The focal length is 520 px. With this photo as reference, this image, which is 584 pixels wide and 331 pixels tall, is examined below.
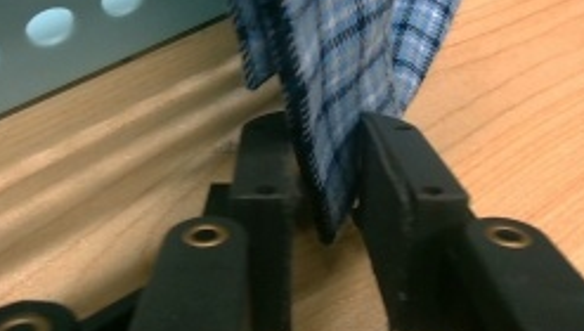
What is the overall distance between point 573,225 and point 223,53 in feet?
0.308

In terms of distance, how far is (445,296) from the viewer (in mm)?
80

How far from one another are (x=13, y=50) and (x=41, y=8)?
0.036ft

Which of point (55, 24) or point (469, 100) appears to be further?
point (469, 100)

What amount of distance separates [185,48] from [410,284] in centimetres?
8.1

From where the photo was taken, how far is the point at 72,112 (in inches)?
4.54

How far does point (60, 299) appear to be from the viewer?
0.098 meters

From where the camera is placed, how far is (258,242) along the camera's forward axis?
0.251 ft

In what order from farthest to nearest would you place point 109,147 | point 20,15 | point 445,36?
point 445,36 > point 109,147 > point 20,15

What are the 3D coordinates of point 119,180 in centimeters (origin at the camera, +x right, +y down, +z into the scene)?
(-3.7, 0.3, 11.0)

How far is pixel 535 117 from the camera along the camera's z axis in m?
0.134

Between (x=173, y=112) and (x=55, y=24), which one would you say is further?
(x=173, y=112)

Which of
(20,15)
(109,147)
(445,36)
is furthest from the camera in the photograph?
(445,36)

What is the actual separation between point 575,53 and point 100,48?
127 millimetres

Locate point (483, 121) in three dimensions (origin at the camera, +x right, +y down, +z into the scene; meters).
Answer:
(0.048, -0.011, 0.130)

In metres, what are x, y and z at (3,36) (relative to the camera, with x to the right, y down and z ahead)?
(-0.053, -0.024, 0.092)

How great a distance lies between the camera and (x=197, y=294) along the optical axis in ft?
0.205

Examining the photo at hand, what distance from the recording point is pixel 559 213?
122 mm

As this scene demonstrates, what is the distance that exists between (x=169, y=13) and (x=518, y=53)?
0.094 meters

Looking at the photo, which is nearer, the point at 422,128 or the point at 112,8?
the point at 112,8

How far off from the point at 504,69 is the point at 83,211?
0.112 m

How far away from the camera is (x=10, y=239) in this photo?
102 millimetres

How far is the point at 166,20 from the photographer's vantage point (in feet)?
0.384
